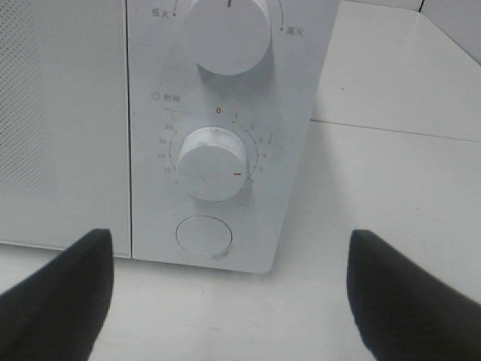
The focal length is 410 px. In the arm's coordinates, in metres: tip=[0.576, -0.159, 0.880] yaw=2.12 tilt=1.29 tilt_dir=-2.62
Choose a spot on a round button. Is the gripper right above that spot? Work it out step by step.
Round button: at (204, 236)
Going straight down, the gripper lands: below the picture
Gap right in the picture ~ -0.006 m
Gap up in the picture ~ 0.099 m
Picture right, in the arm's axes = (cos(yaw), sin(yaw)) = (cos(2.12), sin(2.12)) = (-0.522, 0.853)
Picture up, in the arm's axes = (-sin(yaw), cos(yaw)) = (-0.853, -0.522)
Move = gap right * picture right + gap up * picture up = -0.006 * (-0.522, 0.853) + 0.099 * (-0.853, -0.522) = (-0.081, -0.057) m
Goal = tip + move = (0.576, -0.159) + (-0.081, -0.057) = (0.495, -0.216) m
Distance to move = sqrt((-0.081)**2 + (-0.057)**2) = 0.099 m
Lined up (within 0.02 m)? 0.099 >= 0.02, so no
